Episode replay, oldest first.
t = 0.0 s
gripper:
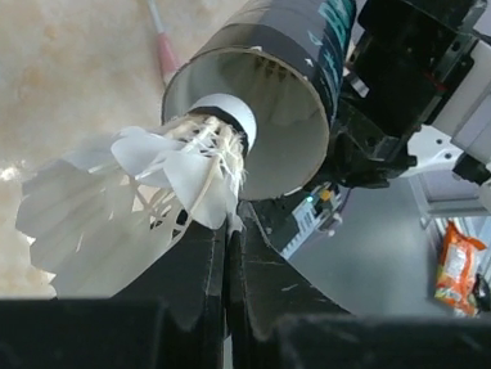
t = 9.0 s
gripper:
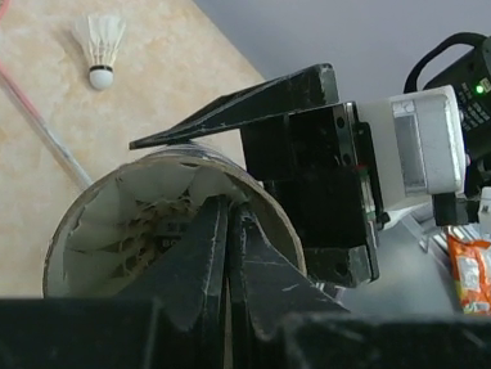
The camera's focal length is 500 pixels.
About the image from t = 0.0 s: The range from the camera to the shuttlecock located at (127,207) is 5.3 inches.
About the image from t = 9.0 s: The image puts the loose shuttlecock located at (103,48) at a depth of 22.4 inches.
